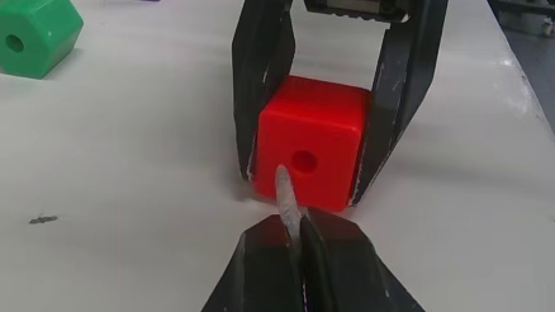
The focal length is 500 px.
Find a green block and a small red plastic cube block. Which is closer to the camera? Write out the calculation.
Green block: at (31, 27), depth ≈ 19.1 cm
Small red plastic cube block: at (313, 122), depth ≈ 13.8 cm
Comparison: 13.8 < 19.1
Closer to the camera: small red plastic cube block
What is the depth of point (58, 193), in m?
0.155
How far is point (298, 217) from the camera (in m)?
0.105
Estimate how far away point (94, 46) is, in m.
0.231
